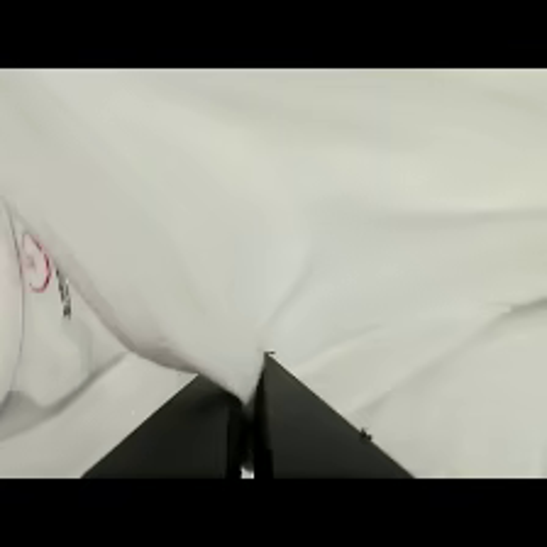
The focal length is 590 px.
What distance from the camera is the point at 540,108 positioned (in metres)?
0.28
